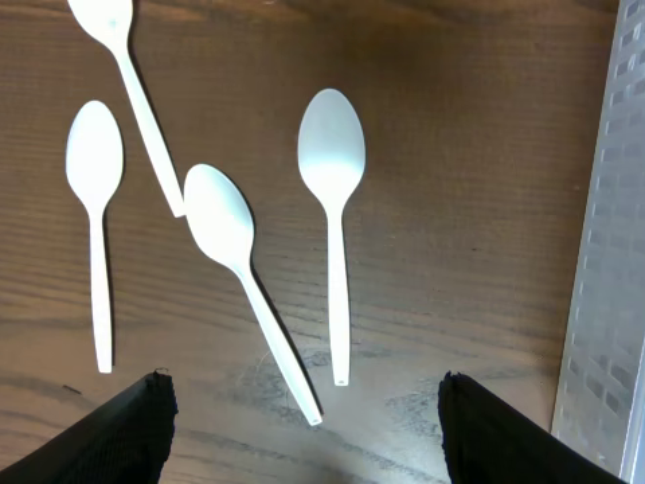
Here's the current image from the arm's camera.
Robot: what's my move to the utensil at pixel (329, 133) in my own frame, on all axes? Give it in meters. Tell me briefly.
=> The utensil at pixel (329, 133) is 0.016 meters to the right, 0.020 meters up and 0.174 meters forward.
How far is the white plastic spoon at pixel (93, 148) from my fingertips? Give it in meters. Tell me briefly.
=> Around 0.229 meters to the white plastic spoon at pixel (93, 148).
